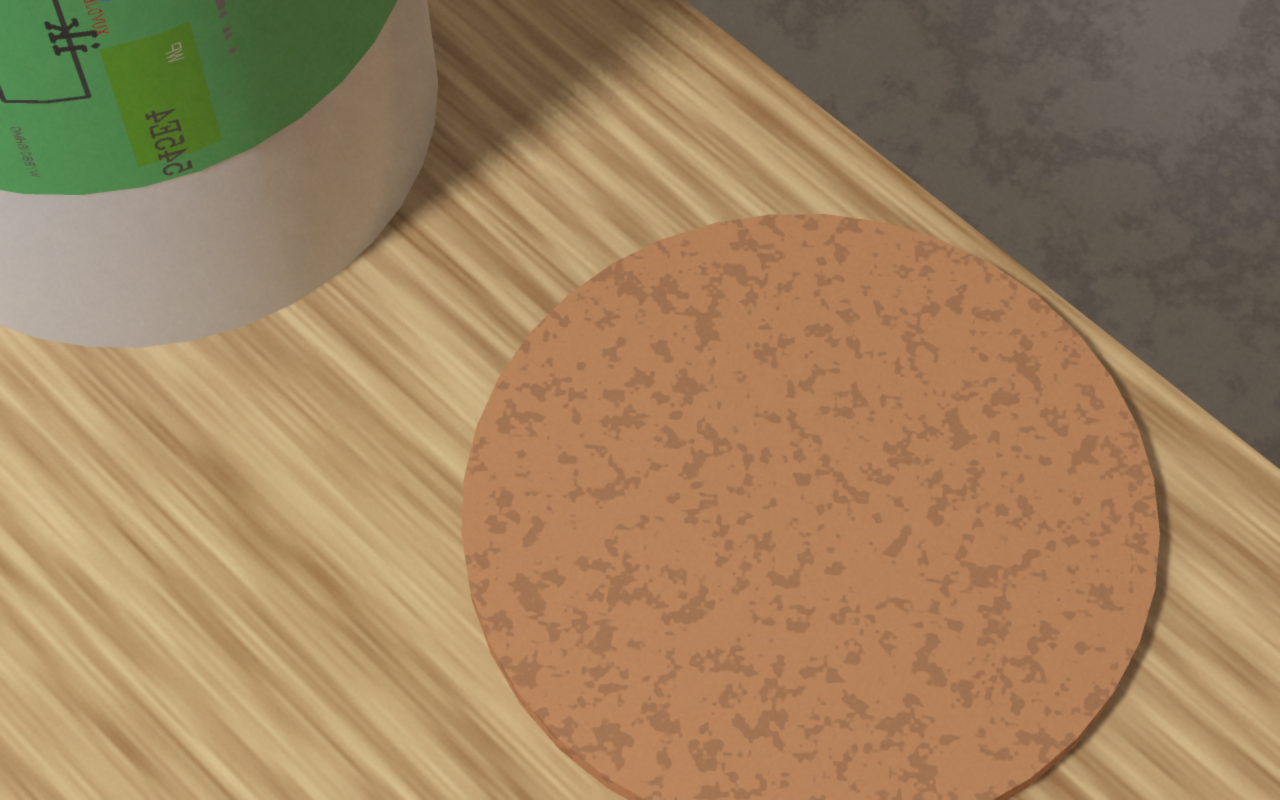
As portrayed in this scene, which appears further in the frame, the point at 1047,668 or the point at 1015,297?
the point at 1015,297

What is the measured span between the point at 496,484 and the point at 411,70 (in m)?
0.06

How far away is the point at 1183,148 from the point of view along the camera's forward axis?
149.1 centimetres

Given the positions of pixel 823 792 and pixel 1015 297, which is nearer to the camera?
pixel 823 792

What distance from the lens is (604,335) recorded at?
13.61 inches

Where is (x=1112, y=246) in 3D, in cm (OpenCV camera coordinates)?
(28.4, -9.2, 145.8)

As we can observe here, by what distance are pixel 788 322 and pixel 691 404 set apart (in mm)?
19

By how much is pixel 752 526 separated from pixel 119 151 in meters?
0.10

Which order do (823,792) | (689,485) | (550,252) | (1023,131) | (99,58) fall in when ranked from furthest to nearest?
(1023,131) > (550,252) > (689,485) > (823,792) > (99,58)

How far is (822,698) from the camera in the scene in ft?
1.05

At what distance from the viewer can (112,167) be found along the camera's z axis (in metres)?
0.31

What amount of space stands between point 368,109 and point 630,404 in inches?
2.15

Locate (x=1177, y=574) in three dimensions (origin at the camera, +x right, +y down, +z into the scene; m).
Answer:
(0.073, 0.024, 0.332)

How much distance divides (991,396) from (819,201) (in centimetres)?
4.2

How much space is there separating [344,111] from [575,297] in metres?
0.04

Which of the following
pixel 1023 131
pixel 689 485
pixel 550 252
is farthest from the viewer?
pixel 1023 131

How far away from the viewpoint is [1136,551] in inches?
12.95

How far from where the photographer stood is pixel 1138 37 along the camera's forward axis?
153.2cm

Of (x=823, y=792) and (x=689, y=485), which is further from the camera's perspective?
(x=689, y=485)

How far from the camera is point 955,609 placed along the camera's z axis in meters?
0.33

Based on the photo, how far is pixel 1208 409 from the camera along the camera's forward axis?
140.4 cm

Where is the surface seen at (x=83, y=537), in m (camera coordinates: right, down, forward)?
(-0.077, 0.019, 0.336)

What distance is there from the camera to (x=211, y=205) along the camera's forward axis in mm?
324
